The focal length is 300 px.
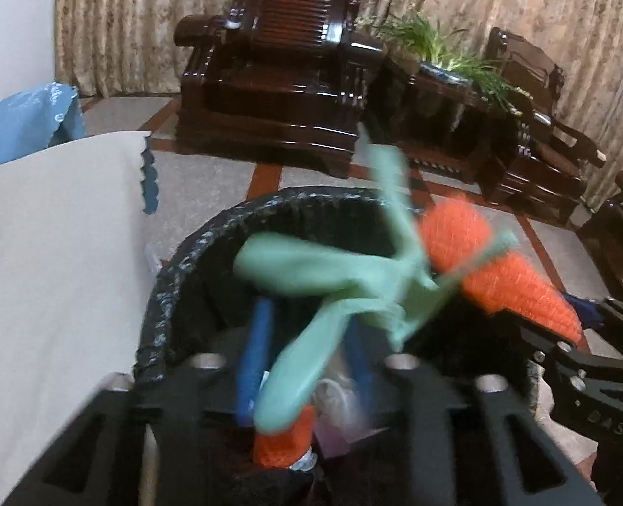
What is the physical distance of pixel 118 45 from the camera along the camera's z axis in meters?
1.40

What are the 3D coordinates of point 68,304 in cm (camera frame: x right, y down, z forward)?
(-21.1, 4.9, 19.7)

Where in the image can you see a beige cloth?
(9,279)

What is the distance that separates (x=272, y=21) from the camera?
1272mm

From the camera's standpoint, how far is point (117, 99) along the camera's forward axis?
1.64 metres

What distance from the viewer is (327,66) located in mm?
1419

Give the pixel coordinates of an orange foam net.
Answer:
(503, 284)

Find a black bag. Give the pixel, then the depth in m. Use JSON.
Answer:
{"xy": [185, 264], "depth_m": 0.216}

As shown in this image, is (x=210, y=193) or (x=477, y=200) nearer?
(x=210, y=193)

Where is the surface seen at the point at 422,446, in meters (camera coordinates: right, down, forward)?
(0.025, 0.043, 0.053)

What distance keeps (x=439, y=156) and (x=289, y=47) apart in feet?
3.31

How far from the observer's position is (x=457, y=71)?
46.77 inches

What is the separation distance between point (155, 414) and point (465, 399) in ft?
0.27

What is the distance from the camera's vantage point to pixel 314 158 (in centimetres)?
136.0

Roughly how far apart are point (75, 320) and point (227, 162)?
1.16m

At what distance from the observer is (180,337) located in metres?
0.20

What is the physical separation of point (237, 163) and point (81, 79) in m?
1.71

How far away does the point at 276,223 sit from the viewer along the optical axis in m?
0.29

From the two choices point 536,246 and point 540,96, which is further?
point 540,96

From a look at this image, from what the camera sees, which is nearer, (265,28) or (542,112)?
(542,112)

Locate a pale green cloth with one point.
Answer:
(327, 274)
